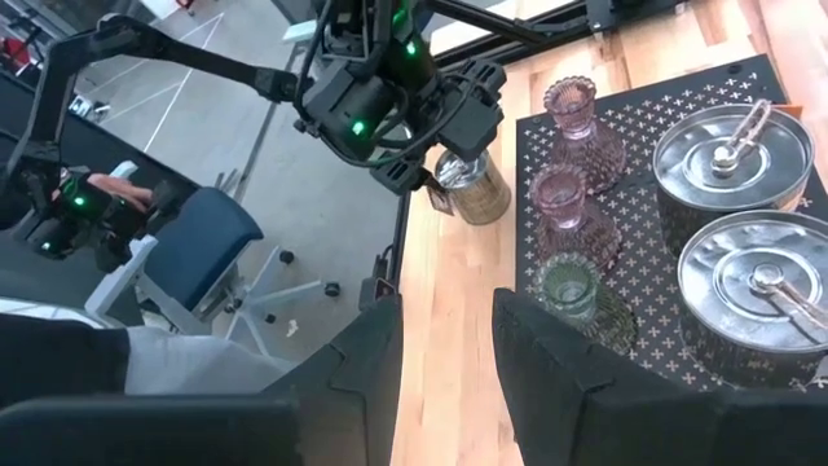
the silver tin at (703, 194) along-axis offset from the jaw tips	142 mm.
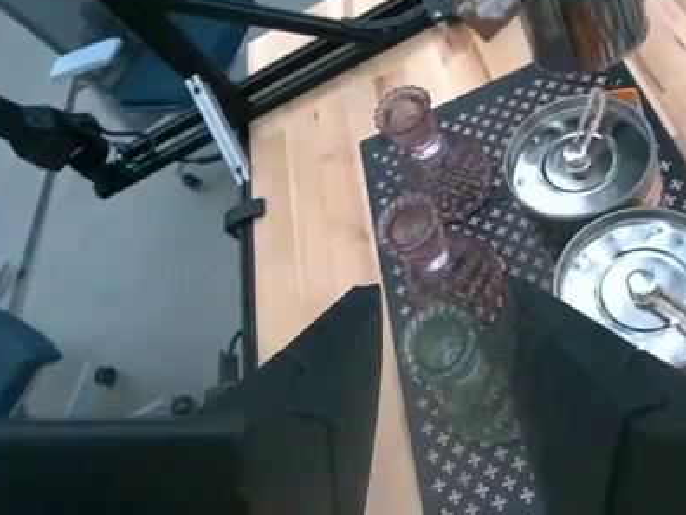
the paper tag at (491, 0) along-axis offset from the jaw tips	256 mm.
